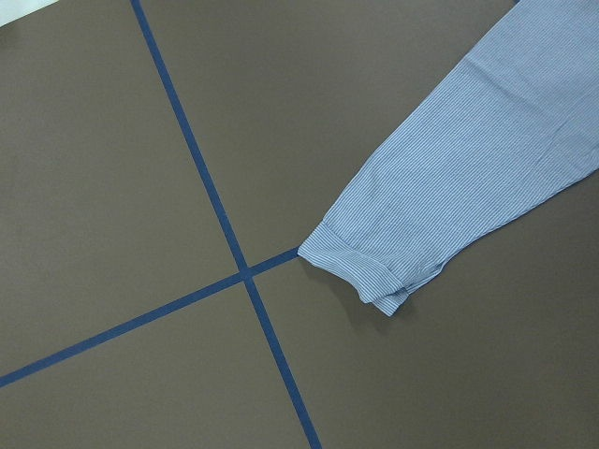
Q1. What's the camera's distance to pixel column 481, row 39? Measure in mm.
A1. Approx. 476 millimetres.

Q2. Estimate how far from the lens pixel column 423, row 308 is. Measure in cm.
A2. Approx. 43.4 centimetres.

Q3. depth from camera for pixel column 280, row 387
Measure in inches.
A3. Approx. 16.9 inches.

